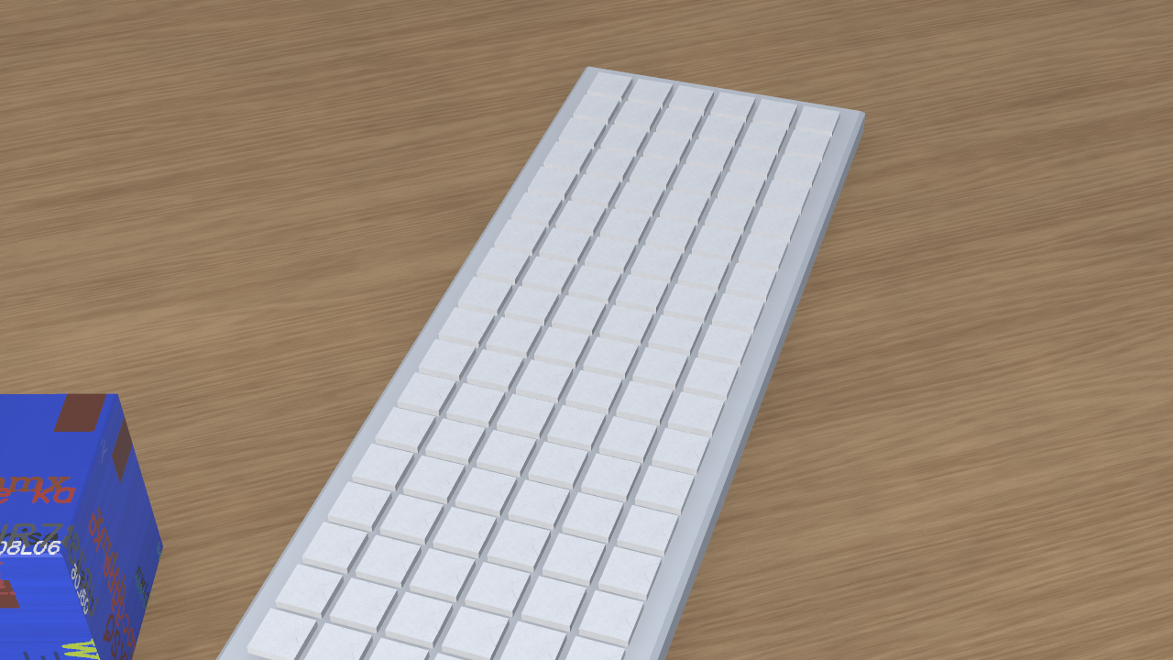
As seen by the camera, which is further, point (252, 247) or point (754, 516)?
point (252, 247)

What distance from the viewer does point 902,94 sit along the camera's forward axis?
0.753 meters

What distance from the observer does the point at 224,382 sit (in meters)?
0.619

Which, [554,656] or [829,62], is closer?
[554,656]

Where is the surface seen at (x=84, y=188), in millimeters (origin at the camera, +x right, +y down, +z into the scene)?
(-219, -62, 715)

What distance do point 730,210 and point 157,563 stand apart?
264 mm

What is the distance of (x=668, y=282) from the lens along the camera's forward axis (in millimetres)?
634

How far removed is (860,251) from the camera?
66.8 cm

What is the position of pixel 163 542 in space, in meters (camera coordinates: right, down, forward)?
(-0.144, 0.072, 0.560)

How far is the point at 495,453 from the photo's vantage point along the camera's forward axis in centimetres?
56.4

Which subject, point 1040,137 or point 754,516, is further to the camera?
point 1040,137

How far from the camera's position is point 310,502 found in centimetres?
57.2

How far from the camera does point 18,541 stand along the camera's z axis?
0.464 m

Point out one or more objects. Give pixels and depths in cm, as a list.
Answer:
- keyboard [572, 392]: 58.5 cm

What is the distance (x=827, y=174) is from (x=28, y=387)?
330 millimetres

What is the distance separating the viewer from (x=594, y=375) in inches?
23.31

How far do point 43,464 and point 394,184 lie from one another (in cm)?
25.9

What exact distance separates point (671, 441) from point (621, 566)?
58mm
